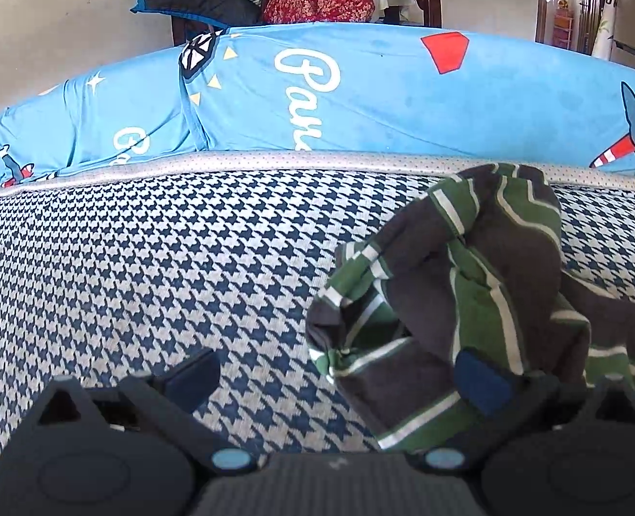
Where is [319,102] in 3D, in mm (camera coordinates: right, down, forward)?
(1, -194, 424)

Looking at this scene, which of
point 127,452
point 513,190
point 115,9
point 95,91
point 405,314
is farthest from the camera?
point 115,9

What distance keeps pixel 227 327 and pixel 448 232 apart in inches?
7.26

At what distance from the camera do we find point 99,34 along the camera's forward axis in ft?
3.640

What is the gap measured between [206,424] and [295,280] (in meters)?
0.140

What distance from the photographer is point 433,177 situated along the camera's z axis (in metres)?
0.403

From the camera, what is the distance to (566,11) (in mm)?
3205

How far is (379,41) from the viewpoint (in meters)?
0.382

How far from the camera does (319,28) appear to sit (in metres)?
0.397

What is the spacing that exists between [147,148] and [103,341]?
1.089 feet

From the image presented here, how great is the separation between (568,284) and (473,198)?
0.090 metres

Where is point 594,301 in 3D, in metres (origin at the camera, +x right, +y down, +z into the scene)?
(0.188, 0.029, 0.193)

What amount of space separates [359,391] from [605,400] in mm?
138

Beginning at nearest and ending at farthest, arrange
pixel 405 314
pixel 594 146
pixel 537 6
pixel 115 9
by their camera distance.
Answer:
1. pixel 405 314
2. pixel 594 146
3. pixel 115 9
4. pixel 537 6

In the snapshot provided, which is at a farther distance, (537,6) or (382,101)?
(537,6)

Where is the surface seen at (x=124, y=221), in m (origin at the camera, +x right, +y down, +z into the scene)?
(-0.241, -0.046, 0.404)

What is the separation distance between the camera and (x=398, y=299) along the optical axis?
0.672ft

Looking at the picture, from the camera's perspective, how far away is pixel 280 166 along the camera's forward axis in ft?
1.435

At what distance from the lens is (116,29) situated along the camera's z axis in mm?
1174

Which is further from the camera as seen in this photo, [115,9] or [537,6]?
[537,6]

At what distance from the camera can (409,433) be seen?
0.567 ft

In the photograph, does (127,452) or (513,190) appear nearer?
(127,452)

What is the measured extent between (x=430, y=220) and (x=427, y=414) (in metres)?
0.107
